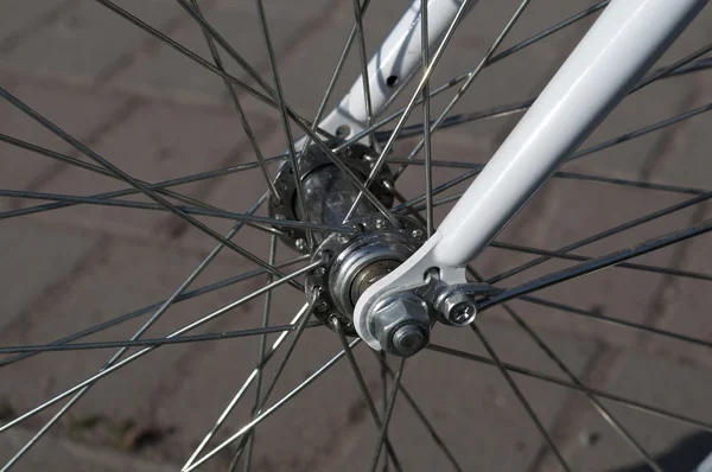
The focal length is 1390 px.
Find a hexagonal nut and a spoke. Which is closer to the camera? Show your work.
Hexagonal nut: at (401, 324), depth: about 40.3 cm
Spoke: at (519, 104), depth: about 48.2 cm
Depths: 40.3 < 48.2
Closer: hexagonal nut
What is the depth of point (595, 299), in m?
0.67
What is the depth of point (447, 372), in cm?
63.9
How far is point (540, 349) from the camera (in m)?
0.65
